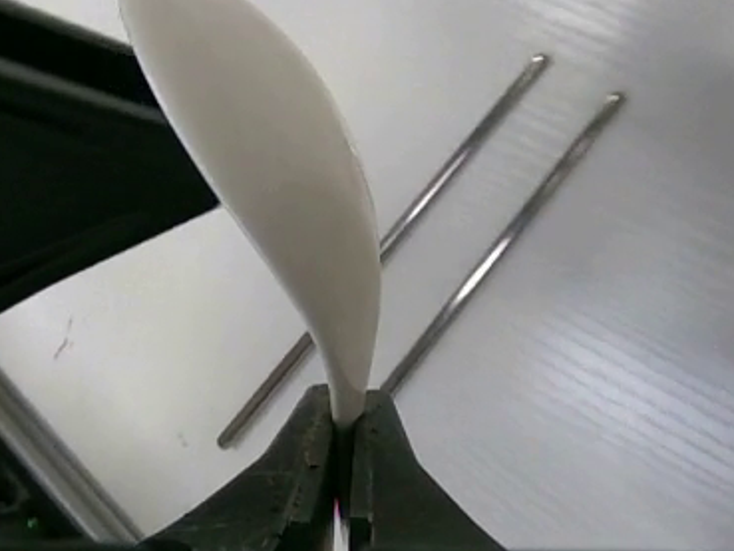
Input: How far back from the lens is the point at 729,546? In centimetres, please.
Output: 21.4 cm.
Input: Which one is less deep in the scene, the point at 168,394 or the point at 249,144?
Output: The point at 249,144.
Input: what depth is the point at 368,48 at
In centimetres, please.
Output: 27.7 cm.
